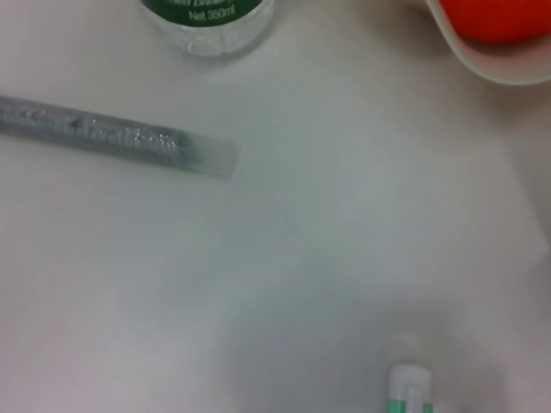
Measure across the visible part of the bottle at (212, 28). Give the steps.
True size: about 4.4 cm
Edge pixels: (157, 28), (266, 28)
Size in the image = 266 - 157 = 109 px
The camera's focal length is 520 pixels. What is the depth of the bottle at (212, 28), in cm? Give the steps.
Depth = focal length * true size / size in the image = 520 * 4.4 / 109 = 21.0 cm
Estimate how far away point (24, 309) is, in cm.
20.1
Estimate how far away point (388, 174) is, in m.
0.22
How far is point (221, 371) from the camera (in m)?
0.20
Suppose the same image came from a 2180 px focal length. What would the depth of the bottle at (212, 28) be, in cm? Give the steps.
Depth = focal length * true size / size in the image = 2180 * 4.4 / 109 = 88.0 cm
